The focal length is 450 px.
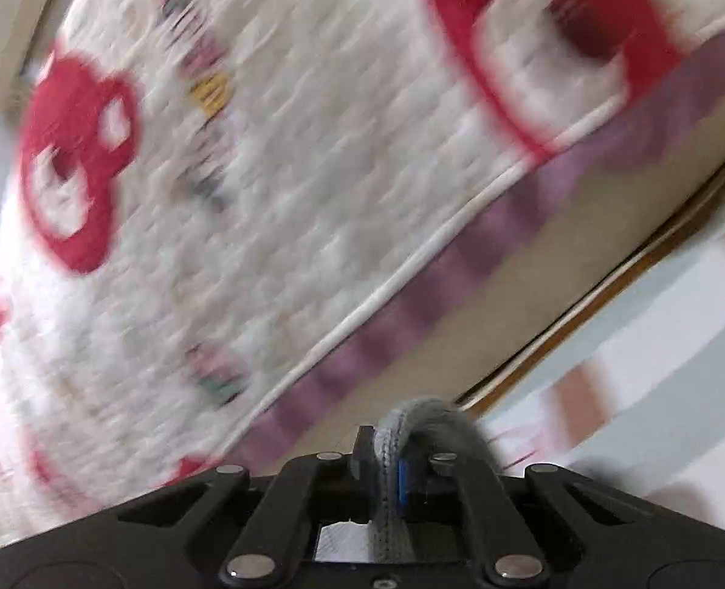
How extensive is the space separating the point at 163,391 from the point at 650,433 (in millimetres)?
467

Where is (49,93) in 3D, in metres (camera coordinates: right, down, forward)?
(-0.330, -0.220, 0.363)

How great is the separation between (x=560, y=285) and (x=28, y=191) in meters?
0.56

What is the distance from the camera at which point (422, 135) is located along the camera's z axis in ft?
1.01

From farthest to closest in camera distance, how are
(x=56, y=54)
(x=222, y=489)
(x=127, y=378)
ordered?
(x=127, y=378) > (x=56, y=54) > (x=222, y=489)

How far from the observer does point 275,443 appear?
1.563ft

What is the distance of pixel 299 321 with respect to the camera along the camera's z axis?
398 millimetres

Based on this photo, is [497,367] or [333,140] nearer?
[333,140]

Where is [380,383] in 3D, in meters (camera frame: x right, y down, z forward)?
(0.016, 0.083, 0.422)

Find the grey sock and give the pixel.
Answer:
[419, 416]

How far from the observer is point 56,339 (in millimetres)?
475

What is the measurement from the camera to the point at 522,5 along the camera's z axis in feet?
0.74

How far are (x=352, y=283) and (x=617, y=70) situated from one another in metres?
0.26

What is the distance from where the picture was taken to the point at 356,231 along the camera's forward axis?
351 millimetres

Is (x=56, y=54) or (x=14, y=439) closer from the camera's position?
(x=56, y=54)

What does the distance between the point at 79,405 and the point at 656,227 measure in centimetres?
68.2

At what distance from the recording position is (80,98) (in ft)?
1.14

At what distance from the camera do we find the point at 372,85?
11.66 inches
